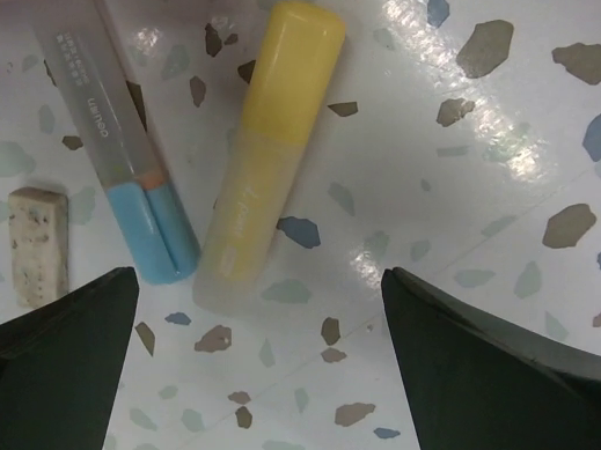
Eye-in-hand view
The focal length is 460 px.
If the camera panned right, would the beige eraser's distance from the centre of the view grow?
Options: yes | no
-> yes
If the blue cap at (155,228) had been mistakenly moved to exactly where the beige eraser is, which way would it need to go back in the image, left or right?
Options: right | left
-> right
